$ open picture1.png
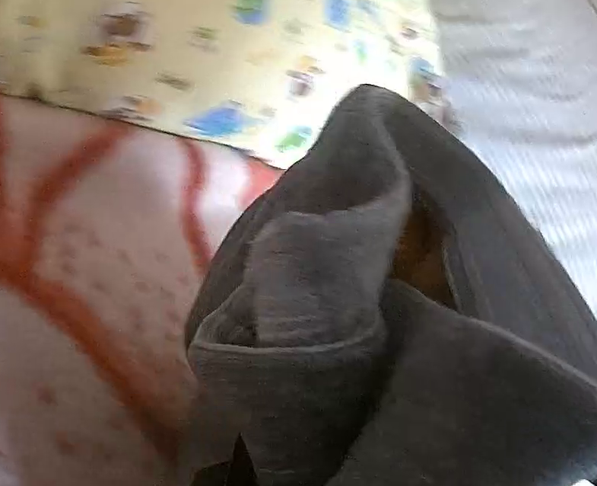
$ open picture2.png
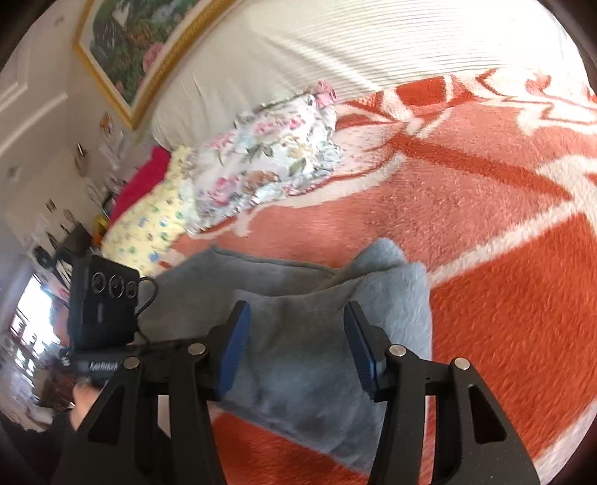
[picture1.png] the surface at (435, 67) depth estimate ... 0.510 meters
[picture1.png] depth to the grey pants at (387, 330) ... 0.087 meters
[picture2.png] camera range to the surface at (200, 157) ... 0.577 meters
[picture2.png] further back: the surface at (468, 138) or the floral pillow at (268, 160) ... the floral pillow at (268, 160)
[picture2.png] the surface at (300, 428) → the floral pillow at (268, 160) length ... 0.440 meters
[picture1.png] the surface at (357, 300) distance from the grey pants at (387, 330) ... 0.008 meters
